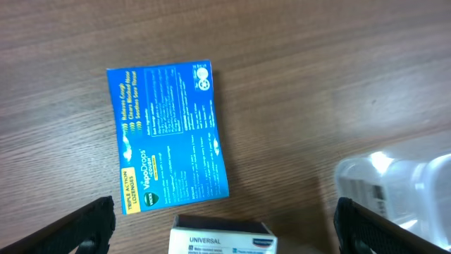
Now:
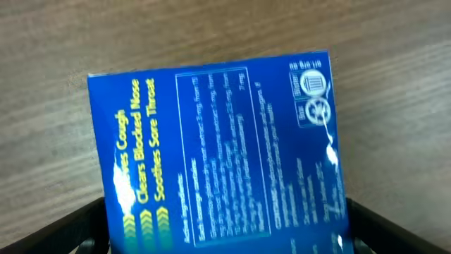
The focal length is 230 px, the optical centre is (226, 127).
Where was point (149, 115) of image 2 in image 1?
[133, 85]
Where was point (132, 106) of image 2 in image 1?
[126, 82]
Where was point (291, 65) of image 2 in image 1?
[193, 66]
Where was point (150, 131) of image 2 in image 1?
[134, 91]
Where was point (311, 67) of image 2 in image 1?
[201, 67]
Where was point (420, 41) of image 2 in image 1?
[269, 58]
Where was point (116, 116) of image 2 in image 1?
[119, 85]
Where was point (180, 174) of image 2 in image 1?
[146, 108]
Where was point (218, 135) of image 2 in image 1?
[161, 93]
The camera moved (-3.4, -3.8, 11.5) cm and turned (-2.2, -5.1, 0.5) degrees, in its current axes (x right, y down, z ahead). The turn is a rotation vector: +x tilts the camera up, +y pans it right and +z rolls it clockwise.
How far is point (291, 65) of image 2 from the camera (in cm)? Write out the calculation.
Same point in image 1: (193, 66)
Lens distortion: small
With the camera's turn undone = (193, 66) rotated by (2.2, 5.1, -0.5) degrees = (213, 57)
Shift in x = 213 − 291 = -78 px
Pixels from centre = 213 − 226 = -13 px
Depth = (focal length × move right − pixels from centre × move ahead) ÷ shift = (230 × (-3.4) − (-13) × 11.5) ÷ (-78) = (-782 − (-149.5)) ÷ (-78) = -632.5 ÷ (-78) = 8.1 cm
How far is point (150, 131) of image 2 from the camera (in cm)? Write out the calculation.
Same point in image 1: (134, 91)
Lens distortion: small
With the camera's turn undone = (134, 91) rotated by (2.2, 5.1, -0.5) degrees = (156, 84)
Shift in y = 84 − 131 = -47 px
Pixels from centre = 84 − 127 = -43 px
Depth = (focal length × move down − pixels from centre × move ahead) ÷ shift = (230 × (-3.8) − (-43) × 11.5) ÷ (-47) = (-874 − (-494.5)) ÷ (-47) = -379.5 ÷ (-47) = 8.1 cm
